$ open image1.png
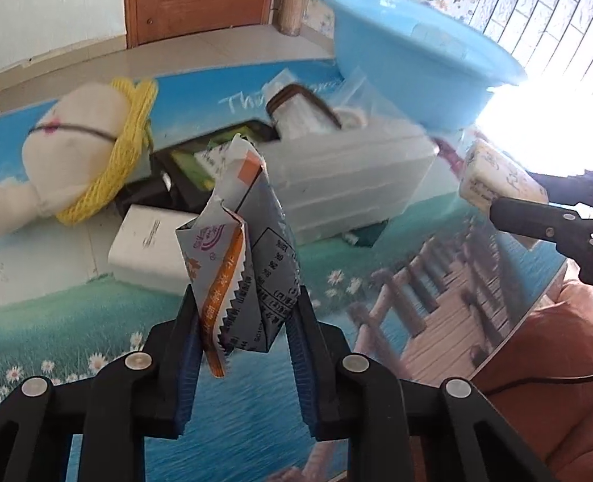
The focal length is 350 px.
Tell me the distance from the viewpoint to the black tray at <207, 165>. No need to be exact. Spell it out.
Two hundred three millimetres

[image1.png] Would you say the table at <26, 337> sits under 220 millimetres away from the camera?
Yes

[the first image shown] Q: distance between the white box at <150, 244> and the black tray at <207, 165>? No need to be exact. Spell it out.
Sixty-eight millimetres

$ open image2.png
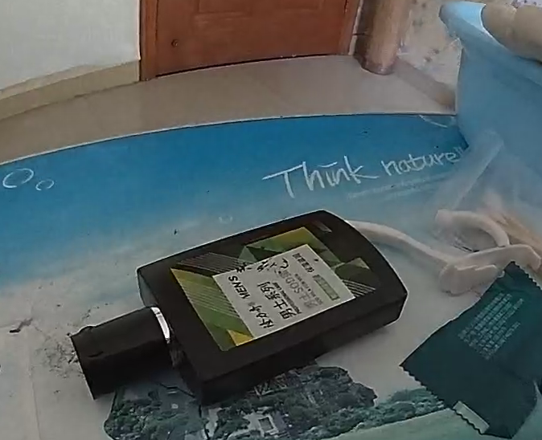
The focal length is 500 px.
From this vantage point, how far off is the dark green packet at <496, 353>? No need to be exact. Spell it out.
One hundred seventy-seven millimetres

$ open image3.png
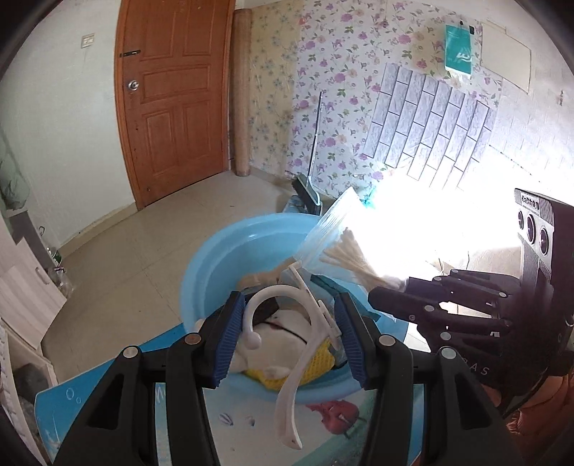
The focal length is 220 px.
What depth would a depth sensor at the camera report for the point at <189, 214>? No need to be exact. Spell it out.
One thousand three hundred forty-two millimetres

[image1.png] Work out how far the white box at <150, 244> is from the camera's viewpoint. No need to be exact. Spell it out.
One hundred fifty-seven millimetres

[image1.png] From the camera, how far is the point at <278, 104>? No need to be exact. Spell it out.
Two hundred twelve millimetres

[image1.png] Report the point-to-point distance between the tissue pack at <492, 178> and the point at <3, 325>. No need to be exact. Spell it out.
Two hundred seventy-four millimetres

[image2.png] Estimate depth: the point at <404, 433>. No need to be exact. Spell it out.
One hundred fifty-five millimetres

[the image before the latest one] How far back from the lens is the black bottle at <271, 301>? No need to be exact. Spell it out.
One hundred seventy millimetres

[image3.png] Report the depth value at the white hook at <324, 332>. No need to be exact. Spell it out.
One hundred nine millimetres

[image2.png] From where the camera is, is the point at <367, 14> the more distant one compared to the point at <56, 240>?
Yes

